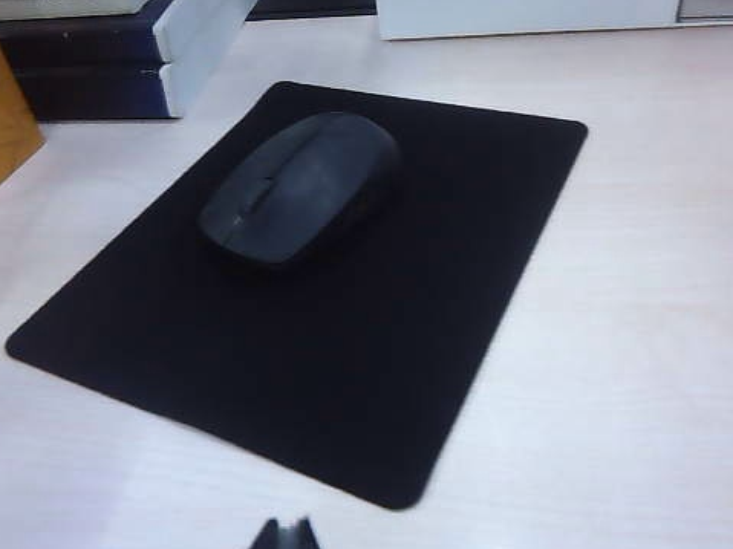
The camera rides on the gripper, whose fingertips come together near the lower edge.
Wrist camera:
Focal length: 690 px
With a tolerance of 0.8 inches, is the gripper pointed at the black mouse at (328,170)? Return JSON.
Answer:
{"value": false}
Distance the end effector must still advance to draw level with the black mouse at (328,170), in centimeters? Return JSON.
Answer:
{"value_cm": 20.8}
